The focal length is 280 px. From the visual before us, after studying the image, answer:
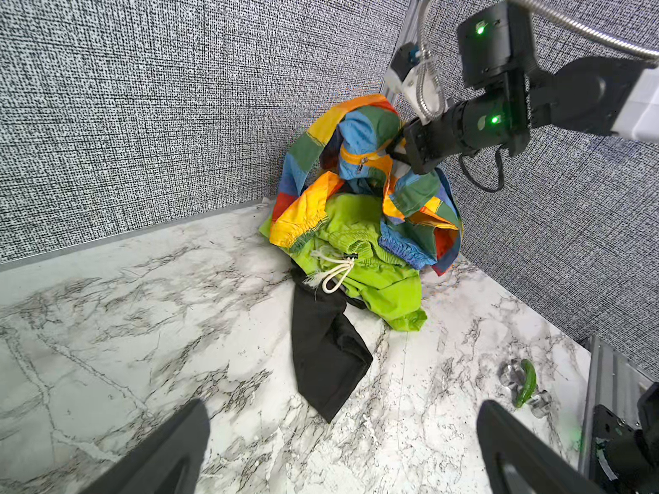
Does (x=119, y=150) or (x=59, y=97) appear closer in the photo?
(x=59, y=97)

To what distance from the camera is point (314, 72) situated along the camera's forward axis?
60.7 cm

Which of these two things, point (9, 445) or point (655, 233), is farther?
point (655, 233)

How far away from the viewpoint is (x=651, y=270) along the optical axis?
0.525m

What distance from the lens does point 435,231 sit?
0.525m

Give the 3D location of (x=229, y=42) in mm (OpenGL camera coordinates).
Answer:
(-158, 305, -462)

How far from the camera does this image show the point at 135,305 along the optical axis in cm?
39.1

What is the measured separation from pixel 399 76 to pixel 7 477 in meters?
0.556

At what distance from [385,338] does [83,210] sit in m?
0.509

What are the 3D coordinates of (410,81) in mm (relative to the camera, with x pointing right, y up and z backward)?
(104, 197, -358)

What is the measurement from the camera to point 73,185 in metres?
0.425

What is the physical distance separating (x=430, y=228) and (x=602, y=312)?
476mm

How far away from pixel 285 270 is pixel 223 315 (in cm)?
13.2

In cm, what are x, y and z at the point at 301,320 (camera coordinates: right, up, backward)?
(-4.1, -10.5, -42.8)

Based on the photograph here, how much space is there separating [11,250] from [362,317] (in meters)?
0.513

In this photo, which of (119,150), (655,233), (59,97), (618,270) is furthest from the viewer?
(618,270)

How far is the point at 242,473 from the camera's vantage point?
0.289 m

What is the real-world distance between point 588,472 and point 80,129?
834mm

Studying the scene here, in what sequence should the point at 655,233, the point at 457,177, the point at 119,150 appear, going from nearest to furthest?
the point at 119,150 → the point at 655,233 → the point at 457,177

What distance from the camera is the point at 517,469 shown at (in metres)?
0.067

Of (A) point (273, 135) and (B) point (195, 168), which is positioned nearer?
(B) point (195, 168)

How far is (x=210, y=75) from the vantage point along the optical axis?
0.471m

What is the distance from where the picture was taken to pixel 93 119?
0.403 m
